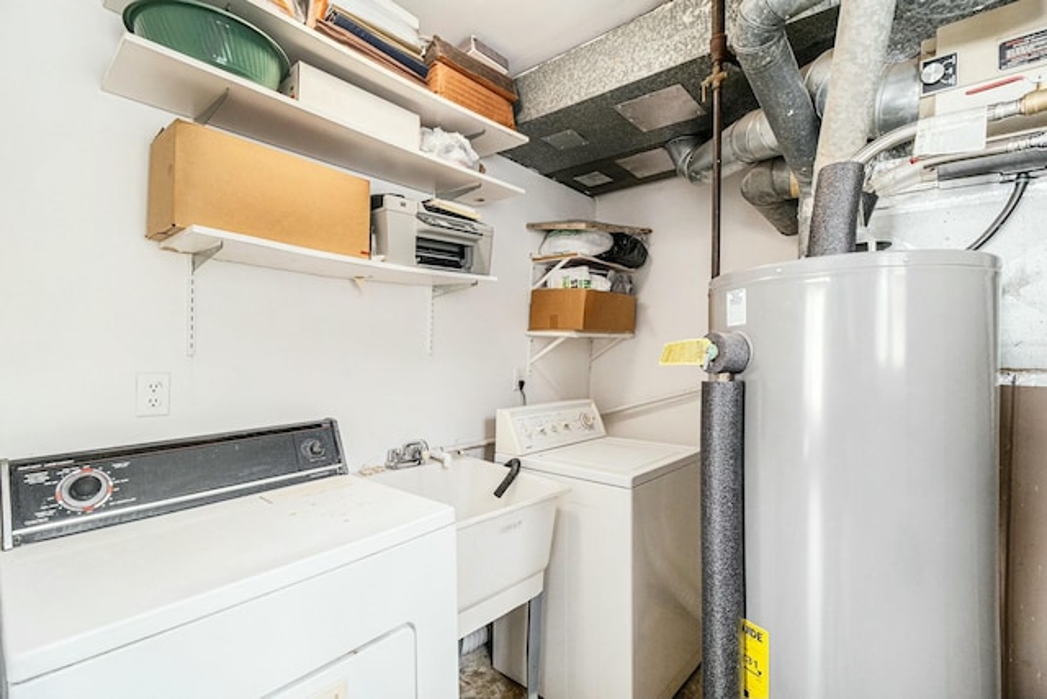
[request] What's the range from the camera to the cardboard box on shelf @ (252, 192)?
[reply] approx. 129.8 centimeters
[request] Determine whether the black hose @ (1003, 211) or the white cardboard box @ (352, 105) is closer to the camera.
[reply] the black hose
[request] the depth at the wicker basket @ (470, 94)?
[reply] approx. 174.1 centimeters
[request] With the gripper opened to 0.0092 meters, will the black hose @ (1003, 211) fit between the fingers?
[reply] no
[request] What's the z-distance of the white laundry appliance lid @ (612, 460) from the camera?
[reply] approx. 190.4 centimeters
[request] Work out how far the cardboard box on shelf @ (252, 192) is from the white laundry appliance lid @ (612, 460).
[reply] approx. 132.8 centimeters
